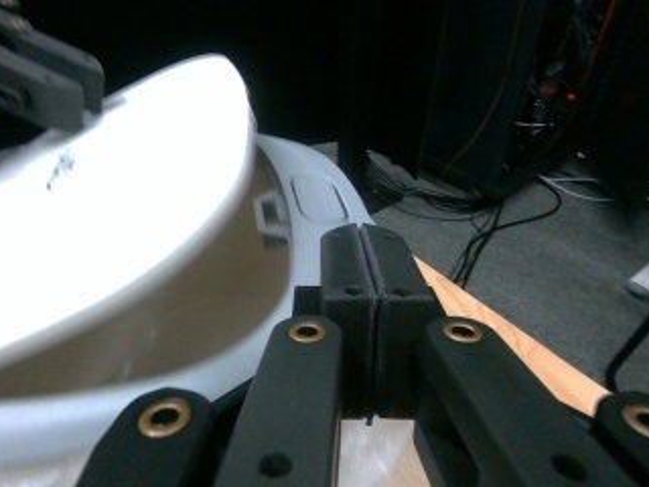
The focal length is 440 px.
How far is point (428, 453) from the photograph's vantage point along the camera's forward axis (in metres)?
0.074

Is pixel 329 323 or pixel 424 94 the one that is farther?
pixel 424 94

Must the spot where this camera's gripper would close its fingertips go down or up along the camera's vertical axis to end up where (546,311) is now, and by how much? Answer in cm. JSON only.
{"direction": "down", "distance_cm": 18.7}

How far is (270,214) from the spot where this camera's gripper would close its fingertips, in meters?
0.093

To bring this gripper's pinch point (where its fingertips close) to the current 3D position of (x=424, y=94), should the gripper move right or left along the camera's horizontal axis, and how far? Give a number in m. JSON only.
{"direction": "right", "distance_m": 0.318}

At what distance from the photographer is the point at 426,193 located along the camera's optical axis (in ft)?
5.475

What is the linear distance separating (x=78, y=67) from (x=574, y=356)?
1282 mm

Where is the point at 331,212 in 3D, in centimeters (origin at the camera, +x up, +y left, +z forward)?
(1.4, -0.3, 19.0)

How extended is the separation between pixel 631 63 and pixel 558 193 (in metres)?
0.496

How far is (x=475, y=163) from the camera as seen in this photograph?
1.560 metres

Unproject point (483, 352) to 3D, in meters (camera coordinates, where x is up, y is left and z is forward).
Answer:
(-0.017, -0.024, 0.068)

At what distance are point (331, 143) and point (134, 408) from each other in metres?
1.768

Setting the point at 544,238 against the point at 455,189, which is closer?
the point at 544,238

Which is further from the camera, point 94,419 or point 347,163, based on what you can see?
point 347,163

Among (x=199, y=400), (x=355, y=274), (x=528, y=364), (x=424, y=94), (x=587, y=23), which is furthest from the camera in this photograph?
(x=587, y=23)

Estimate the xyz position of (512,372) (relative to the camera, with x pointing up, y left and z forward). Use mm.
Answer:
(-18, -27, 63)

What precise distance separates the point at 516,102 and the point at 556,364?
115.1 centimetres

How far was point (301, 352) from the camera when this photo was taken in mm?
68

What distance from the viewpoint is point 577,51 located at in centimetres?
162.2

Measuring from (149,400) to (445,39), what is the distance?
1.484 metres

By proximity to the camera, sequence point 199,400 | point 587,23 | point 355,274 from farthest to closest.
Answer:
point 587,23, point 355,274, point 199,400

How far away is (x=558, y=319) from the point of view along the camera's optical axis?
125.2 centimetres

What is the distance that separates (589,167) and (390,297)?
7.120 ft

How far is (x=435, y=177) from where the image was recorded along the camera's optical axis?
1.687 meters

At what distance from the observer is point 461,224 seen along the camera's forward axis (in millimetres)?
1599

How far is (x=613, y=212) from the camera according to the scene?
1664 millimetres

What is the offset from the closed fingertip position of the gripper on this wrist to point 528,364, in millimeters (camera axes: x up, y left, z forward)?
(-107, -189, 312)
